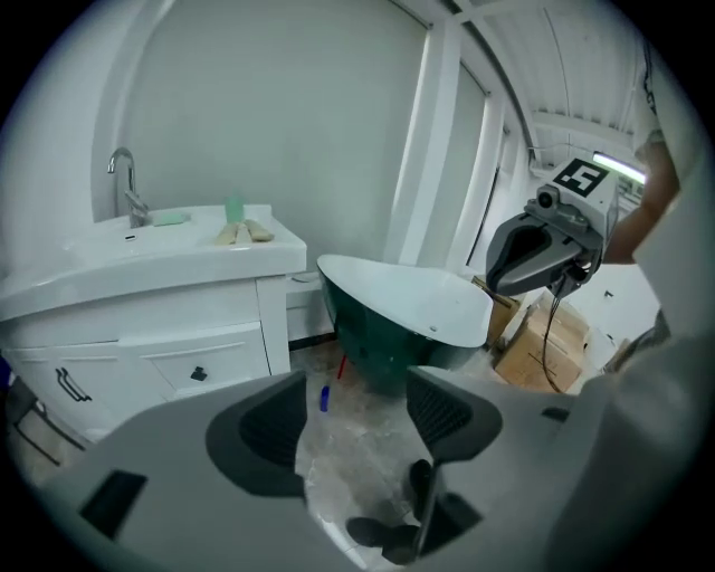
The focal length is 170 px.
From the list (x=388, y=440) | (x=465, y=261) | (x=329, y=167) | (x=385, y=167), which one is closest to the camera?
(x=388, y=440)

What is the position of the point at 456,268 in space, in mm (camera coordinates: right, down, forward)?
(1137, -202, 1778)

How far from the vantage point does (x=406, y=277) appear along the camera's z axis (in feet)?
3.543

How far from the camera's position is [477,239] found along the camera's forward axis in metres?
2.217

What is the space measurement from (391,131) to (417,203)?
0.506 m

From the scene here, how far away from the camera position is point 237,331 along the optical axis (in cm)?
27.0

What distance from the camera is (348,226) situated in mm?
1015

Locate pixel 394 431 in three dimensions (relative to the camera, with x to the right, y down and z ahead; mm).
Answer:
(184, 716, 668)

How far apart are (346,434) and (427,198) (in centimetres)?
144.4

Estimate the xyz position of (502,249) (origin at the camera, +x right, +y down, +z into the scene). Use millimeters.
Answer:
(149, -38, 141)

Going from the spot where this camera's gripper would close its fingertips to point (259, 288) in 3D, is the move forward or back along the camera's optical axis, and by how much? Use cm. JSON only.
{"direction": "forward", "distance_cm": 15.8}

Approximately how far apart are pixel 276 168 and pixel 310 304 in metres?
0.716

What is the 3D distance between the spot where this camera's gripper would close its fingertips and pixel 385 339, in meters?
0.289

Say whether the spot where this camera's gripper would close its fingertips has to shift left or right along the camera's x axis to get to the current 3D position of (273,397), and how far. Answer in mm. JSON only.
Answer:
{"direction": "left", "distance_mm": 46}

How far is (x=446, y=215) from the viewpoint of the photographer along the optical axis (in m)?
1.485

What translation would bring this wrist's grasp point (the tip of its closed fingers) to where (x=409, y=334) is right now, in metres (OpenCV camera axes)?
(0.104, 0.052, 0.239)

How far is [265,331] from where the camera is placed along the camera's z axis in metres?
0.315

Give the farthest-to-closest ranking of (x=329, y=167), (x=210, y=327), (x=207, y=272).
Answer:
(x=329, y=167) > (x=210, y=327) > (x=207, y=272)

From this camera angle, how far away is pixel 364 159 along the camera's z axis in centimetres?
85.5

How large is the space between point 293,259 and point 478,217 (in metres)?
1.981

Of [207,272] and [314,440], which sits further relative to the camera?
[314,440]

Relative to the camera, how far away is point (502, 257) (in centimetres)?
13.9

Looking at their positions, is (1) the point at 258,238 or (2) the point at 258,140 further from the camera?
(2) the point at 258,140

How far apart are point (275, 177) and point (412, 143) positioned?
0.906m

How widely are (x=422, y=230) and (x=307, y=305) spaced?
3.088ft

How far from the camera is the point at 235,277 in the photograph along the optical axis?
230mm

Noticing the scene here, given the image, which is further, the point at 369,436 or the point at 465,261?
the point at 465,261
